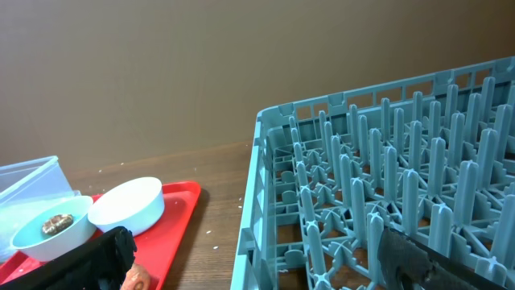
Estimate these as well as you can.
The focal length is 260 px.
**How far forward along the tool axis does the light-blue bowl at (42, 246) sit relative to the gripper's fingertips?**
0.204 meters

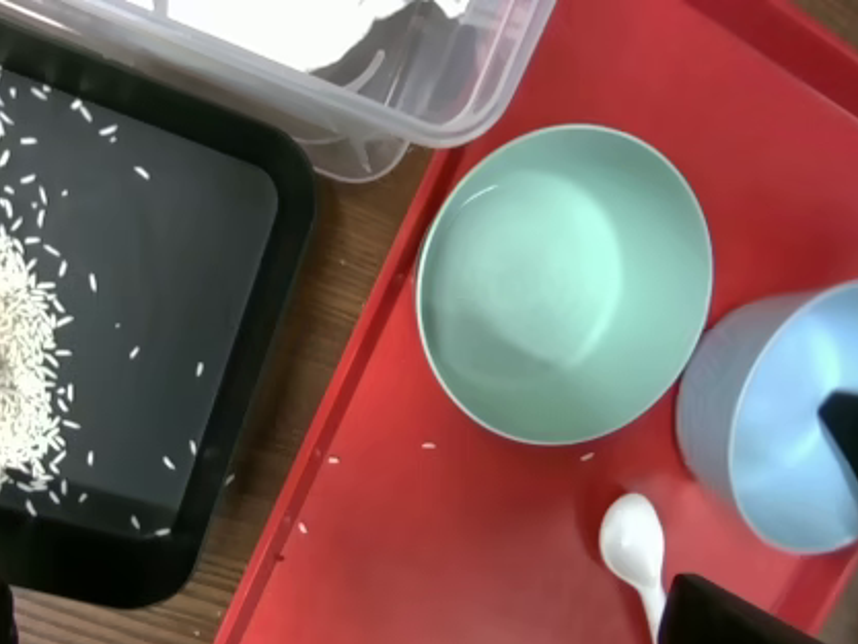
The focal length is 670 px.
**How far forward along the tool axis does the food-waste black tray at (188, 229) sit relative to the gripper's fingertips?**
0.192 meters

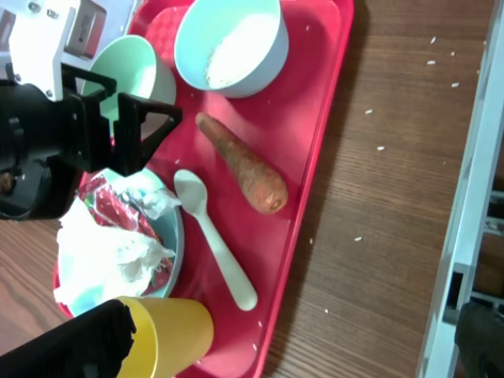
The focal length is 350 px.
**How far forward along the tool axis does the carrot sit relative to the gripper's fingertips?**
0.198 meters

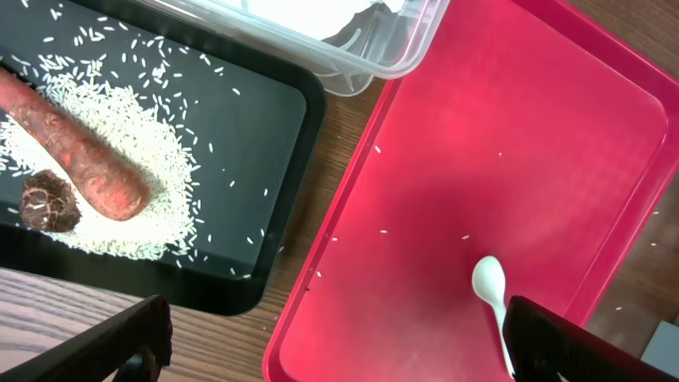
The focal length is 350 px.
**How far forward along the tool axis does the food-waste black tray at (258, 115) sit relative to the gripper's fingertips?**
0.192 meters

